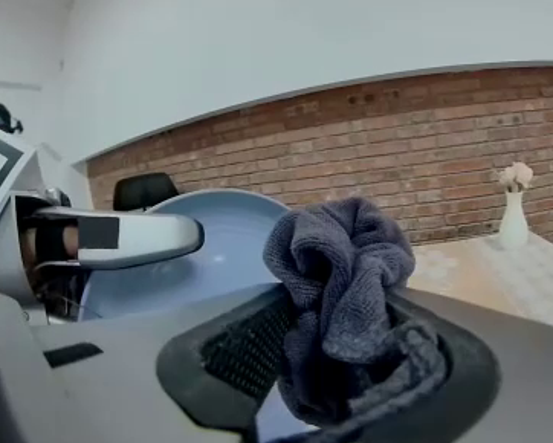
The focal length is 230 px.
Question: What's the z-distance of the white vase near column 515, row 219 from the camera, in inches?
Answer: About 22.2 inches.

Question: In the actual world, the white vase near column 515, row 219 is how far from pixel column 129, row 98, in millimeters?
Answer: About 2087 millimeters.

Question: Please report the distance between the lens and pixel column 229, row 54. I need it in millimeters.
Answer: About 926 millimeters.

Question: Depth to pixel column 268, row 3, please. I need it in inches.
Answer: About 30.5 inches.

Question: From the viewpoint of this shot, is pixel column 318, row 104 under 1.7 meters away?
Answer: Yes.

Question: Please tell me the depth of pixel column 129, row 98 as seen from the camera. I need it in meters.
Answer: About 1.262 meters.

